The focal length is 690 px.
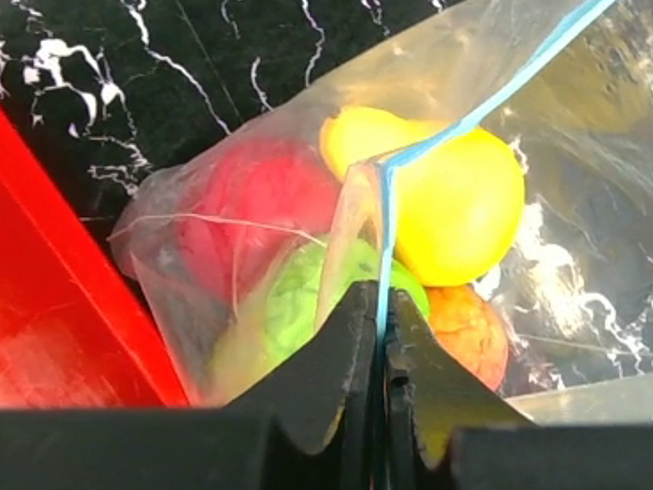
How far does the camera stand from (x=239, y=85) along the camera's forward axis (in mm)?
342

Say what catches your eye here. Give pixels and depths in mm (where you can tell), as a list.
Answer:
- yellow pear [459,206]: 283 mm
- red apple [255,206]
- peach [471,333]

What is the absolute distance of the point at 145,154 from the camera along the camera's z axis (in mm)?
333

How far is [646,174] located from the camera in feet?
1.365

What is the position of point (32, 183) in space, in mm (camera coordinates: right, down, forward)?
(-103, -22, 252)

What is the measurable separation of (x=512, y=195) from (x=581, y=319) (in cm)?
15.2

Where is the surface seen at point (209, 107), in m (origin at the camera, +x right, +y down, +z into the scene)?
(-0.056, -0.067, 0.340)

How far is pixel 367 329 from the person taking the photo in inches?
4.36

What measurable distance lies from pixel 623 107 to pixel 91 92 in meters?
0.305

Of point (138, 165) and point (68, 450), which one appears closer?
point (68, 450)

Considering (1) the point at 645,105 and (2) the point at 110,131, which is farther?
(1) the point at 645,105

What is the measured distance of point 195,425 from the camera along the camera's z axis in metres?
0.035

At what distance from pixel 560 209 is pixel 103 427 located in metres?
0.398

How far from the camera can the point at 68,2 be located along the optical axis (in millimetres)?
323

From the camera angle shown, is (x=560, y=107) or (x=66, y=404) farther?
(x=560, y=107)

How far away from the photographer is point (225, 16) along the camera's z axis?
0.340 m

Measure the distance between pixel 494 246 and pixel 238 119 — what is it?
140 millimetres

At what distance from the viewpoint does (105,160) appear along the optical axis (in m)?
0.329
